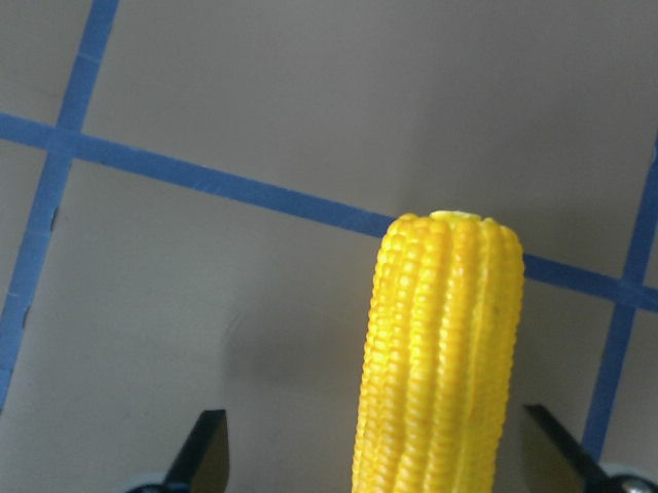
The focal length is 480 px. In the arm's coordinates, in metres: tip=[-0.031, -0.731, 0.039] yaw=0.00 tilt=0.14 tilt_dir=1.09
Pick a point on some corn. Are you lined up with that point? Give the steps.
Corn: at (448, 271)
Going straight down, the gripper lands at: (368, 418)
Offset right in the image ≈ 0.024 m
Offset up in the image ≈ 0.049 m
Image right, in the arm's axes = (cos(yaw), sin(yaw)) = (cos(0.00), sin(0.00)) = (1.000, 0.000)
Image up, in the arm's axes = (-sin(yaw), cos(yaw)) = (0.000, 1.000)
Move = offset right · image right + offset up · image up = 0.024 · (1.000, 0.000) + 0.049 · (0.000, 1.000) = (0.024, 0.049) m
Target = tip + move = (-0.031, -0.731) + (0.024, 0.049) = (-0.007, -0.682) m
Length of the move = √(0.024² + 0.049²) = 0.055 m
Lined up (within 0.02 m)? 0.055 ≥ 0.02, so no
